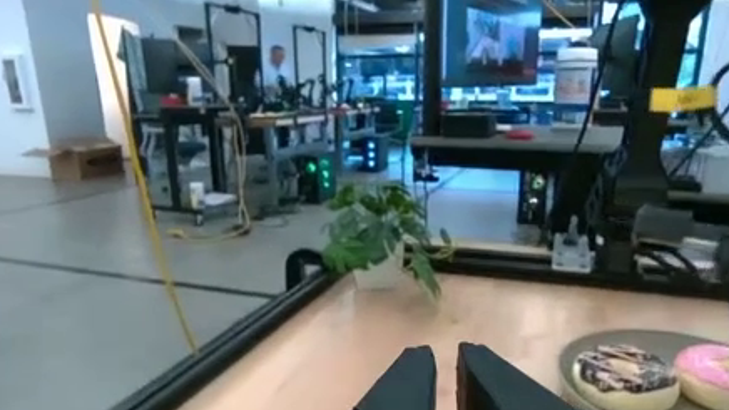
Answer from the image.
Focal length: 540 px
From the hand's current position, the pink donut at column 721, row 374 is to the right.
Aligning the claw with the brown drizzled donut at column 624, row 374 in the gripper frame takes 17.0 centimeters to the right and 16.9 centimeters down.
